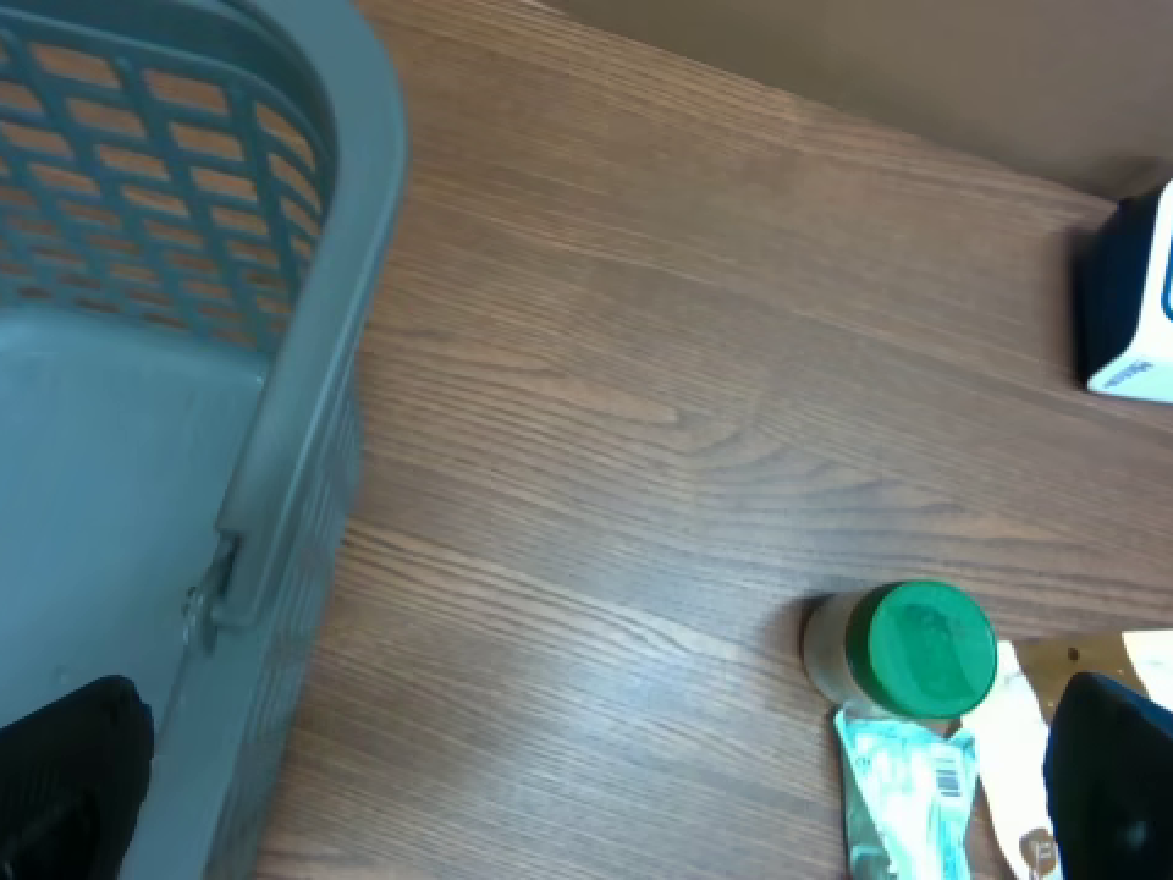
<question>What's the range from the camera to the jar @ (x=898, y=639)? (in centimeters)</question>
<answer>Roughly 37.6 centimeters.</answer>
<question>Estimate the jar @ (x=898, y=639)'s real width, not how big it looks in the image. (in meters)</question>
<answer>It's about 0.060 meters across.</answer>
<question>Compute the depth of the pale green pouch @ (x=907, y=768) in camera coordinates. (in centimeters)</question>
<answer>Depth: 42.0 centimeters.</answer>
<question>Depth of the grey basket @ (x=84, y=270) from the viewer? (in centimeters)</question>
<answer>It's roughly 37.8 centimeters from the lens.</answer>
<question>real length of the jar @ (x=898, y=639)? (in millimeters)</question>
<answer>Best guess, 98 millimeters.</answer>
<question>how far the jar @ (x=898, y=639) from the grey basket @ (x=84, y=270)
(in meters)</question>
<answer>About 0.427 meters.</answer>
